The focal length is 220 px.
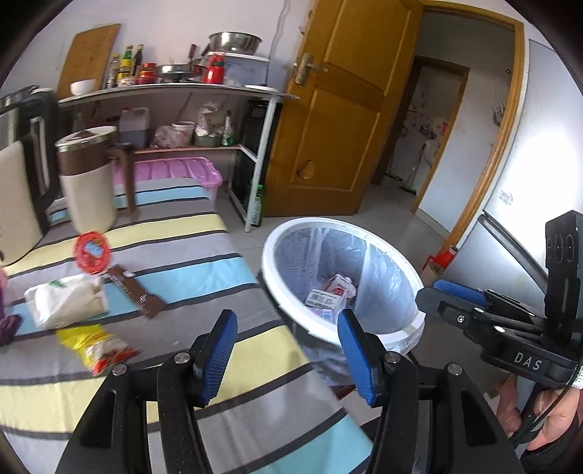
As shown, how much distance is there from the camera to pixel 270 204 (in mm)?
1292

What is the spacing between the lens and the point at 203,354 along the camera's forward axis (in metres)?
0.077

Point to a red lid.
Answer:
[92,252]

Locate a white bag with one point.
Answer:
(64, 305)

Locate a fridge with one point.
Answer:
(510,248)

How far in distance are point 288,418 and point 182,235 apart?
0.244 meters

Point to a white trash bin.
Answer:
(397, 330)

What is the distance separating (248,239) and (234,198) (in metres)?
0.364

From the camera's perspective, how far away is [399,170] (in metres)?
2.942

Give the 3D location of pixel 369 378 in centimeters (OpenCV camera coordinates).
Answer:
(2.9, 4.4, 6.8)

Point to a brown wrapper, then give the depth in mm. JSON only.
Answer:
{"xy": [133, 292], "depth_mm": 176}

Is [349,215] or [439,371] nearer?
[439,371]

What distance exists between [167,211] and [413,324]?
0.374m

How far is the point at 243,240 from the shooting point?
1.121 m

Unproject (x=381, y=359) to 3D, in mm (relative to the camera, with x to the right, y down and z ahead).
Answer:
(36, 41, 75)

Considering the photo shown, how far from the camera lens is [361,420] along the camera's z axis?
542 millimetres

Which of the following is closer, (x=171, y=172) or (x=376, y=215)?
(x=171, y=172)

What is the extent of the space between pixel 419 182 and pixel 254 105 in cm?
313.9

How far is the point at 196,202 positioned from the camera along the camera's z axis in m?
0.341

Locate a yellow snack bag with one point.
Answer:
[97, 345]

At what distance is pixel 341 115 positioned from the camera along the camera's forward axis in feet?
3.550

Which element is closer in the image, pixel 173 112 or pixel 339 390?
pixel 339 390

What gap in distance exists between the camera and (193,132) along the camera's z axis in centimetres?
97.4
